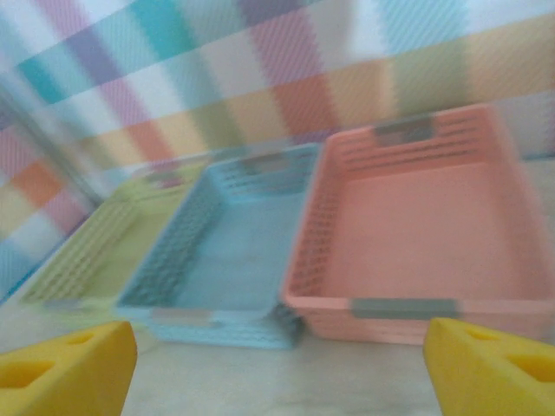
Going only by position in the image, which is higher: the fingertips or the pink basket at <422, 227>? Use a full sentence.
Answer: The pink basket at <422, 227> is higher in the image.
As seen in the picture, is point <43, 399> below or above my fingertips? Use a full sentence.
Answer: Point <43, 399> appears below the fingertips in the picture.
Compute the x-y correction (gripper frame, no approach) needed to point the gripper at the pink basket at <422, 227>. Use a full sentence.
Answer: To line the gripper up with the pink basket at <422, 227> in its own frame, it should move 177 millimetres to the right and 128 millimetres down.
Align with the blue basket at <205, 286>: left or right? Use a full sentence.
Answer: The side of the gripper that the blue basket at <205, 286> is on is the left.
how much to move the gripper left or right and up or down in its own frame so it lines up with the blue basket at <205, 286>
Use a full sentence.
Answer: Aligning the claw with the blue basket at <205, 286> in gripper coordinates takes 99 millimetres to the left and 236 millimetres down.
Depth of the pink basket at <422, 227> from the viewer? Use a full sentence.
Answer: The pink basket at <422, 227> appears at a camera distance of 409 millimetres.
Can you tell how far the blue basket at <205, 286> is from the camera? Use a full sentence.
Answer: From where the picture was taken, the blue basket at <205, 286> is about 479 millimetres away.
